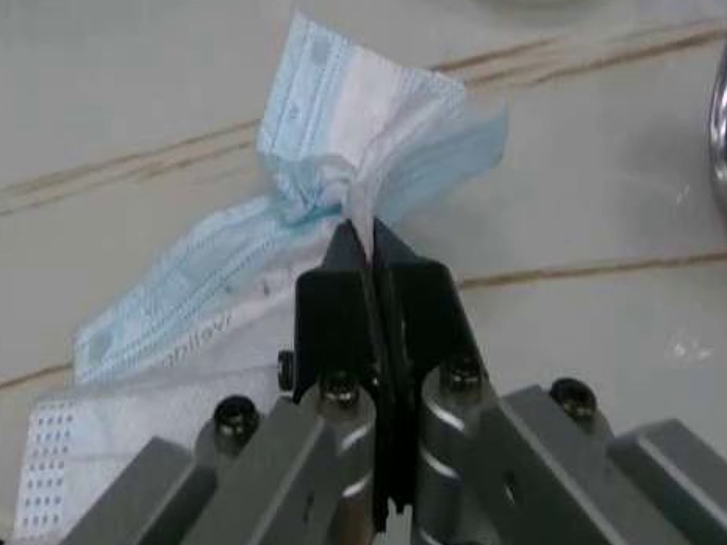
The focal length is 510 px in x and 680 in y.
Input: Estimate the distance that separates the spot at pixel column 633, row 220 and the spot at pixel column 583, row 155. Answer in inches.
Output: Best guess: 1.0 in.
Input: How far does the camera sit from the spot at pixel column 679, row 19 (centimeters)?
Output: Roughly 22.1 cm from the viewpoint.
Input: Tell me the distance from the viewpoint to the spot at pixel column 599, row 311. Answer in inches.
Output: Looks like 6.1 in.
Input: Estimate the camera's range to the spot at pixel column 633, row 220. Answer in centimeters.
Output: 17.0 cm from the camera.
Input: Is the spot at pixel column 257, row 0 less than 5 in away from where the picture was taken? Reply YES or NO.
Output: NO.
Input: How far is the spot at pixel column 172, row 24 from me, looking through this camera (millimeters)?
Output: About 263 mm from the camera.
